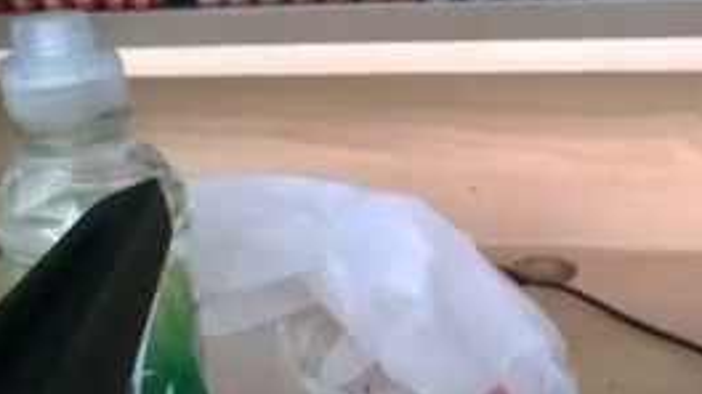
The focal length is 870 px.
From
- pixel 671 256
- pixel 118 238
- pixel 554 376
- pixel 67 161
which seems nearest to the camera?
pixel 118 238

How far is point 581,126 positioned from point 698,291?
0.145m

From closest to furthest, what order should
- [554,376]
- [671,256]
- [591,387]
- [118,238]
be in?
1. [118,238]
2. [554,376]
3. [591,387]
4. [671,256]

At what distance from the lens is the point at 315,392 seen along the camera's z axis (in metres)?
0.508

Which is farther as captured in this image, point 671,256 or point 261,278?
point 671,256

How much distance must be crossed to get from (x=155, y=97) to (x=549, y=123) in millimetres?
309

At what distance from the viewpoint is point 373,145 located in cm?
68.1

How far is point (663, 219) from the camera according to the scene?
0.634 meters

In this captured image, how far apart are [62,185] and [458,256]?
227 mm

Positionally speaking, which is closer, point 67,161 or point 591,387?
point 67,161

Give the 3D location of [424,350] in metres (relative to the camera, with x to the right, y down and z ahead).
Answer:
(0.041, 0.086, 0.480)

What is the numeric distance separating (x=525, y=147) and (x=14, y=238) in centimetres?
40.9

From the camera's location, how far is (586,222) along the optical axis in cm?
65.3

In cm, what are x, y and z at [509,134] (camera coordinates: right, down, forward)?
(11.9, -4.5, 64.7)

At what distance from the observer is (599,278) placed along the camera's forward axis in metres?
0.612

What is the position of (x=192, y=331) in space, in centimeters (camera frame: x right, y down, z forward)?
(-6.5, 5.7, 37.2)

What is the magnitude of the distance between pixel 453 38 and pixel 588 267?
20.4cm

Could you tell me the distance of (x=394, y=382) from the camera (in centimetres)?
50.1

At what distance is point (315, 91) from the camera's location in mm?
678

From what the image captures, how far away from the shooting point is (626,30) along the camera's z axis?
1.719 feet

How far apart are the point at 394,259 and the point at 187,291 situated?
0.514 ft

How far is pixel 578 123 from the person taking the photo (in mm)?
628

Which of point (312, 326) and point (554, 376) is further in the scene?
point (312, 326)
